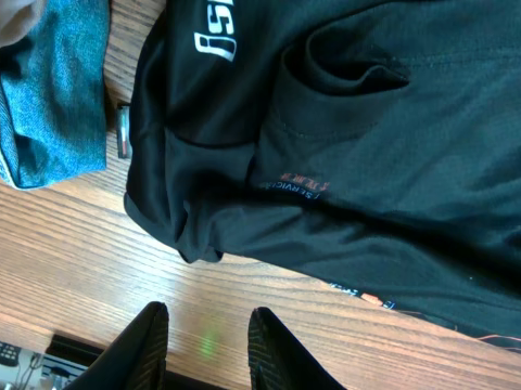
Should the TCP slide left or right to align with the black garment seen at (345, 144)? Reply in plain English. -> The black garment seen at (345, 144) lies to the gripper's right.
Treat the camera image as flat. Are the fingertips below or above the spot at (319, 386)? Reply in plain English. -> In the camera image, the fingertips are above the spot at (319, 386).
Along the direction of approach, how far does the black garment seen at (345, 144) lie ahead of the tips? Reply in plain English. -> The gripper's remaining advance to be level with the black garment seen at (345, 144) is 8.1 cm.
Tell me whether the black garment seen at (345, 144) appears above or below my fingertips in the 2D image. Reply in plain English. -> In the 2D image, the black garment seen at (345, 144) is above the fingertips.
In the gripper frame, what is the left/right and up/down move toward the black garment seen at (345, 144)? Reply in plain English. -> The alignment correction needed for the black garment seen at (345, 144) in gripper coordinates is 6.1 cm to the right and 2.3 cm up.
